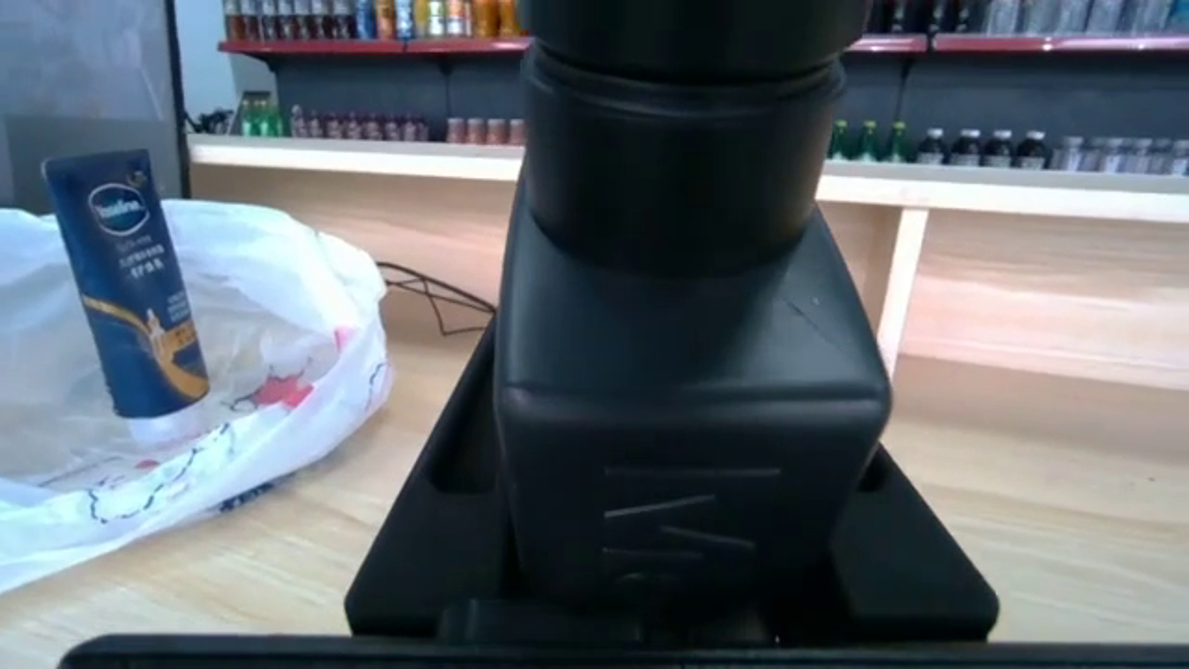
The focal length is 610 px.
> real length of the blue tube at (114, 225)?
Maybe 0.174 m.
